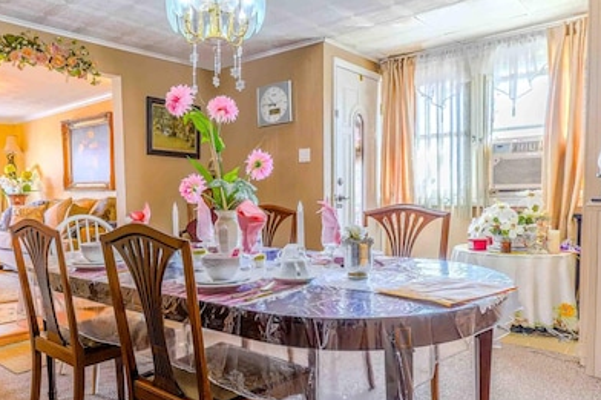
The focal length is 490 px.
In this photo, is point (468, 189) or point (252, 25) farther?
point (468, 189)

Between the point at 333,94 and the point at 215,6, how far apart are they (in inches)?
81.4

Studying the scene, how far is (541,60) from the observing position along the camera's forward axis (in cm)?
405

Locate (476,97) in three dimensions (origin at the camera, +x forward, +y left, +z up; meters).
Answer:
(4.32, -1.45, 0.86)

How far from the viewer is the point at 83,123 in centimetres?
622

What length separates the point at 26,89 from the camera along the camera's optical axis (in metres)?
5.43

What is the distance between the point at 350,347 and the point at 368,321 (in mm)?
79

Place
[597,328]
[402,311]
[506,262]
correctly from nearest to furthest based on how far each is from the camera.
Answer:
[402,311] → [597,328] → [506,262]

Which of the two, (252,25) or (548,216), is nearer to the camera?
(252,25)

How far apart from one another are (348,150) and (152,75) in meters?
1.80

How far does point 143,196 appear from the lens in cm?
401

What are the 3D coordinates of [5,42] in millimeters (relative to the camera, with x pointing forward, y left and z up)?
(3063, 1935, 1034)

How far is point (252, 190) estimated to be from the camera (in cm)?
195

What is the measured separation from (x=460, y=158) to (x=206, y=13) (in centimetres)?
286

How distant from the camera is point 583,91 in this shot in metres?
3.81

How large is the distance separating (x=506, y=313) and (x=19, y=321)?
11.3 feet

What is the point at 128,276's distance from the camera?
172 cm

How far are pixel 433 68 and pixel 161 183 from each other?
2595mm

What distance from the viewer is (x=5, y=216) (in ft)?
20.1

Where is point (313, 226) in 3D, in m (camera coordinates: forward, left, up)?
(4.07, -0.09, -0.22)

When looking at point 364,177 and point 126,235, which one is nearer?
point 126,235

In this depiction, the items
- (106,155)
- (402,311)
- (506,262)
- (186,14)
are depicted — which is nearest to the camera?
(402,311)

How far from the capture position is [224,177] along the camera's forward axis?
1915 mm
